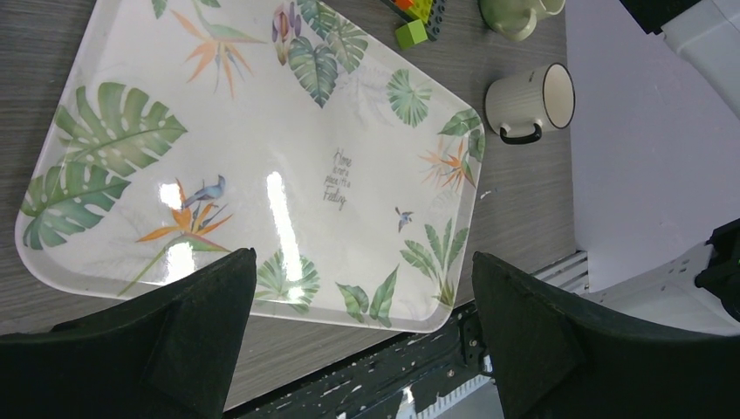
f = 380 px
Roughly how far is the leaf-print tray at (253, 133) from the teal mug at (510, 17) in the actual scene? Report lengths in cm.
40.8 cm
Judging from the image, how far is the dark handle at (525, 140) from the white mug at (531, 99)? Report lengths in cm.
5.3 cm
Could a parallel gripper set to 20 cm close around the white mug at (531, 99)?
Yes
